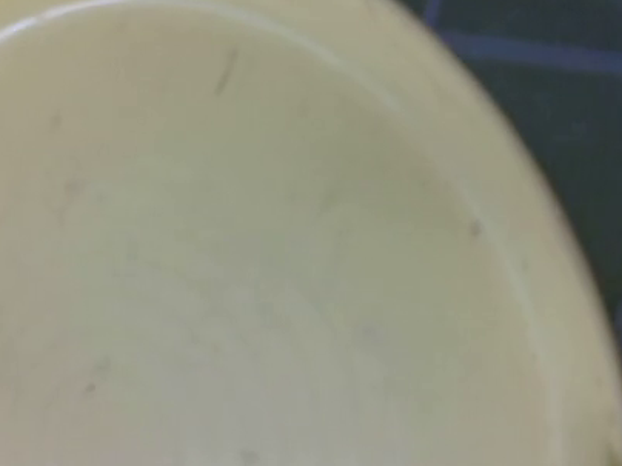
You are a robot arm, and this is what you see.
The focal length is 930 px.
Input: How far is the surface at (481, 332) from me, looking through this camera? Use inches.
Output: Around 5.4 inches.
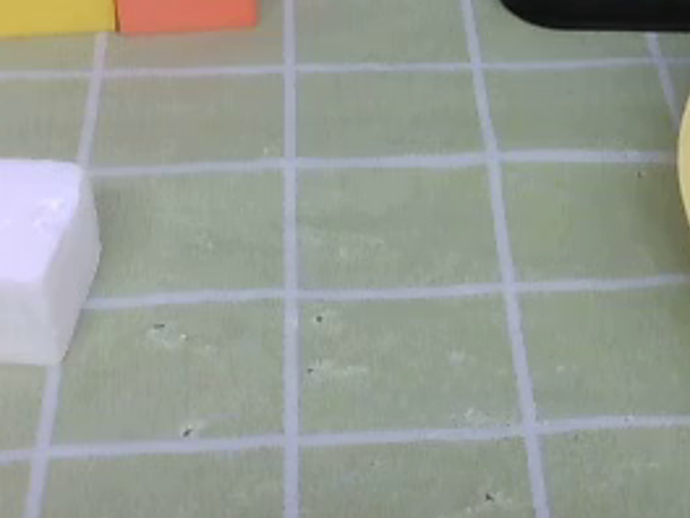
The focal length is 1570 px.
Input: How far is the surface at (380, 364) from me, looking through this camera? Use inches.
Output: Around 13.3 inches.
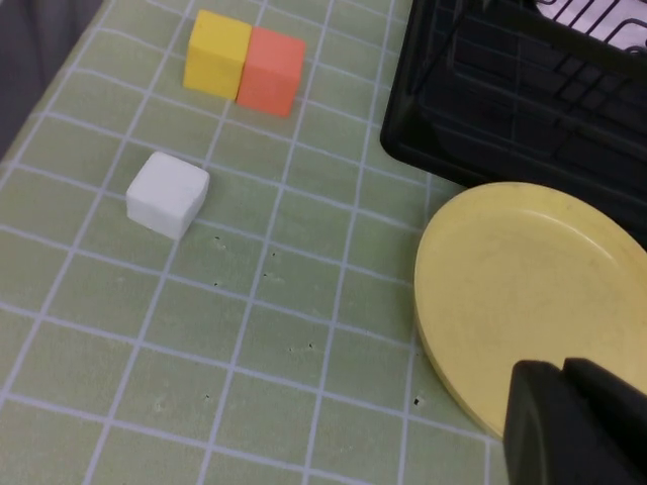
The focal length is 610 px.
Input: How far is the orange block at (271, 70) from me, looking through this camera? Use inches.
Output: Around 15.5 inches.
